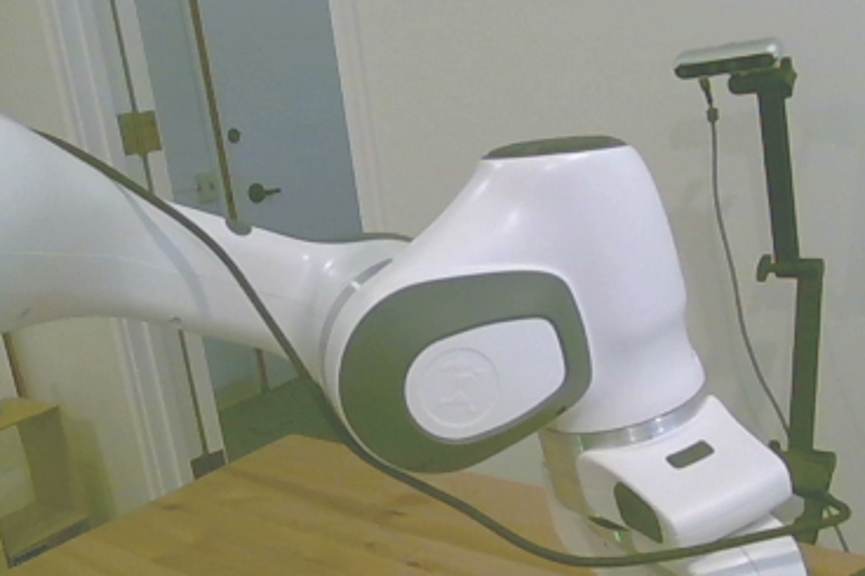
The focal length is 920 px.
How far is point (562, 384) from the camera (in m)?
0.392
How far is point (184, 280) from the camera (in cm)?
45.8
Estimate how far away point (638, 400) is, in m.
0.418
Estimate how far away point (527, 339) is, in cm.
38.2
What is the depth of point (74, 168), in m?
0.396
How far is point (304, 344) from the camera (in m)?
0.481
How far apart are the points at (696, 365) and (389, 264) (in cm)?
15.4
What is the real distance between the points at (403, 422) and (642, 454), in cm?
11.6
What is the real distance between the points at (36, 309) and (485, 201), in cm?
19.7
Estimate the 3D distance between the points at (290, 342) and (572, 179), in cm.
18.0
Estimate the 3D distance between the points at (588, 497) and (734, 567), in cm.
7.4
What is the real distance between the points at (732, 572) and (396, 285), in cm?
18.6
